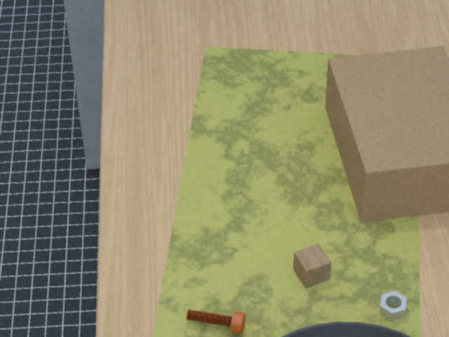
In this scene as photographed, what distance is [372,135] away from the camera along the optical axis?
1294 millimetres

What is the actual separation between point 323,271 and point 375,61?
283mm

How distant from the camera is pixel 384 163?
4.146 ft

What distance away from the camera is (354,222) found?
1.313 meters

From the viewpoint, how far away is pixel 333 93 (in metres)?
1.381

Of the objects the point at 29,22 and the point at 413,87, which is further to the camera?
the point at 29,22

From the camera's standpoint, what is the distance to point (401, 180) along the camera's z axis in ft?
4.174

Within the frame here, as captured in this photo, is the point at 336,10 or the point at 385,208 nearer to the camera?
the point at 385,208

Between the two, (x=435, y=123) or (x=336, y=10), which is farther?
(x=336, y=10)

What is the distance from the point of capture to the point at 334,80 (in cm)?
136.7

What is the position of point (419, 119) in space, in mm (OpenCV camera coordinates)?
(216, -54, 1311)

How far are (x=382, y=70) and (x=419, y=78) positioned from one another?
0.043 metres

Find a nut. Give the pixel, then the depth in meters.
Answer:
(393, 300), 1.227 meters

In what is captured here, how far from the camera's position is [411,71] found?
1.368m

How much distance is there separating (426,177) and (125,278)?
34.1cm

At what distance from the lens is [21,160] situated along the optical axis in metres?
2.602

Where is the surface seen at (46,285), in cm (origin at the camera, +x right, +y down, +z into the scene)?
(-35.4, 23.3, 235.3)

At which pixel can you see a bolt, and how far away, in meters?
(219, 319), 1.202 meters

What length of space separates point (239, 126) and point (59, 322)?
991 millimetres
